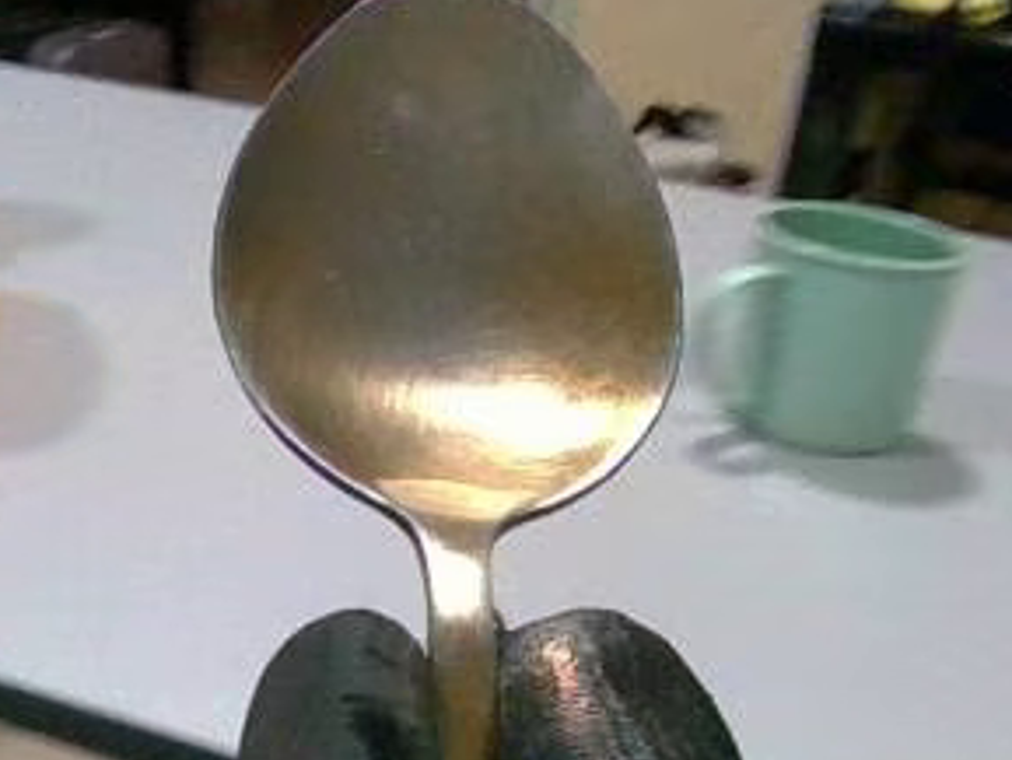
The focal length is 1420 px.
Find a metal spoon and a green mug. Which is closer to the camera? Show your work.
Metal spoon: at (442, 236), depth ≈ 12.5 cm
Green mug: at (817, 341), depth ≈ 50.3 cm
Depths: 12.5 < 50.3
Answer: metal spoon
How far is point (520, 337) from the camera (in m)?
0.125
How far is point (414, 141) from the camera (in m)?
0.125
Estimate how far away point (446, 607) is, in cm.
11.1
